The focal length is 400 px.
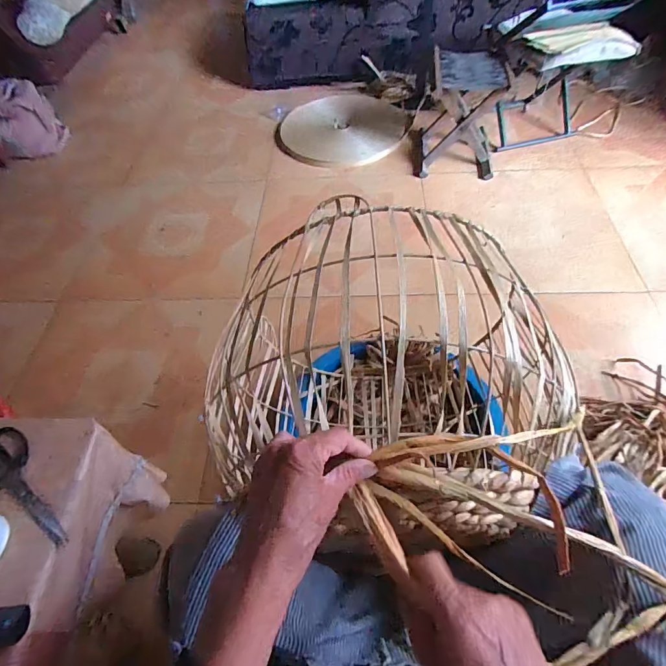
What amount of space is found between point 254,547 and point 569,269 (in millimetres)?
1240

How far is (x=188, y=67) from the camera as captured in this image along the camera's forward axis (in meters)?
2.14

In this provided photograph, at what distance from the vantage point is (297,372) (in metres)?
0.88

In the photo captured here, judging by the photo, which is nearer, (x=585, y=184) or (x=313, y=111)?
(x=585, y=184)

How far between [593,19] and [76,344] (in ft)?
5.89

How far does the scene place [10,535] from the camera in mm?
476

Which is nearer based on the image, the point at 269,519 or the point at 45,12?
the point at 269,519

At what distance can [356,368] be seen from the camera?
938mm

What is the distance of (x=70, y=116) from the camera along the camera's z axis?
1.89m

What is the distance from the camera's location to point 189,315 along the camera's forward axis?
47.57 inches

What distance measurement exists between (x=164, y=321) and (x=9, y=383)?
1.432ft

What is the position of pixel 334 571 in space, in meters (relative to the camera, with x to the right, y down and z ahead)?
(0.002, 0.328, 0.550)

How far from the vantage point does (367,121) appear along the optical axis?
172.1cm

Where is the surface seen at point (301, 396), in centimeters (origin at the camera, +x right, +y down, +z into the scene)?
(-7.0, 14.0, 88.9)

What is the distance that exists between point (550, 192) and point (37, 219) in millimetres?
1812

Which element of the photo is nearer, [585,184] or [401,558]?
[401,558]

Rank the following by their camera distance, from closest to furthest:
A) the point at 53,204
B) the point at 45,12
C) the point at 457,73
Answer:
the point at 457,73 → the point at 53,204 → the point at 45,12

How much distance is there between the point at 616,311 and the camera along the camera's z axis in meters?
1.10

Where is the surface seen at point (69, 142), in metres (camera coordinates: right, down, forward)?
(-1.152, -0.835, 1.754)

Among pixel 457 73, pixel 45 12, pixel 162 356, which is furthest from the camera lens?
pixel 45 12

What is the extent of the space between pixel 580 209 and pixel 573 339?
0.48m

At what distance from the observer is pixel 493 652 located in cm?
27.4

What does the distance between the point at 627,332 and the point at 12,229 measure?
2.01m
